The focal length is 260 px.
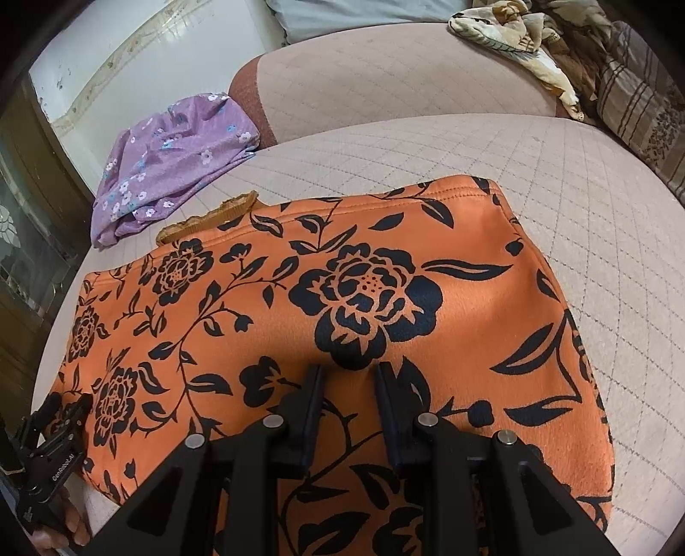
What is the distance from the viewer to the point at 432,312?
0.384 ft

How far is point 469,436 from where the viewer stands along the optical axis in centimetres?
7.1

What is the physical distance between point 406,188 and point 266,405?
0.536ft

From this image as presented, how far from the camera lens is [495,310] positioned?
108 millimetres

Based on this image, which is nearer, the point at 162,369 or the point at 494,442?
the point at 494,442

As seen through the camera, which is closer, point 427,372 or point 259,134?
point 427,372

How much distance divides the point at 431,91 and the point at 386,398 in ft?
1.682

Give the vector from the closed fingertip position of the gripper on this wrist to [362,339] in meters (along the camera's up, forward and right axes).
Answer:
(0.019, -0.011, 0.006)

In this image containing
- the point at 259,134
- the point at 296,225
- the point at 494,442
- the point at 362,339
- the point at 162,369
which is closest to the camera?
the point at 494,442

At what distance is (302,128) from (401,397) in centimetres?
50.4

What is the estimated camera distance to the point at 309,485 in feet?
0.289

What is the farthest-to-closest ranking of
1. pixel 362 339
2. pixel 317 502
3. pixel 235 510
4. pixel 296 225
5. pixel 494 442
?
pixel 296 225
pixel 362 339
pixel 317 502
pixel 494 442
pixel 235 510

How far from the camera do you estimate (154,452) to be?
97mm

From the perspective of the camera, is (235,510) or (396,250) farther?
(396,250)

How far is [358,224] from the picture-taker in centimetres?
16.5

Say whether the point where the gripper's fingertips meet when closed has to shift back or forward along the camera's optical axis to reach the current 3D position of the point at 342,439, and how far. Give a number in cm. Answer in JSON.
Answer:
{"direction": "back", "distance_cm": 3.1}

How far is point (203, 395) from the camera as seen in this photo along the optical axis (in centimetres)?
12.0

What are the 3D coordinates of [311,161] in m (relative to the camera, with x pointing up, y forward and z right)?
(0.183, 0.312, -0.047)

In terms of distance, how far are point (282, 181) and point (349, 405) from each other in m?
0.280

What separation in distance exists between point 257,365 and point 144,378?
99 millimetres

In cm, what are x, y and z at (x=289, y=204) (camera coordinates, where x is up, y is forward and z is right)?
(7.4, 19.0, -4.4)

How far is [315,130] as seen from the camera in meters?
0.424

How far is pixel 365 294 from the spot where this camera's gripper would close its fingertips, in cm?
4.0

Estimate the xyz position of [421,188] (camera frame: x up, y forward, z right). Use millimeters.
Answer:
(79, 168, 53)

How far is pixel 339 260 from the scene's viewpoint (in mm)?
152

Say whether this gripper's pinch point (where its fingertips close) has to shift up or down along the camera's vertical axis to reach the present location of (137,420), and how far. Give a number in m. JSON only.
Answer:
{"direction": "down", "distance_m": 0.040}

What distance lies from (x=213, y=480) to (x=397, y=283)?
0.378 ft
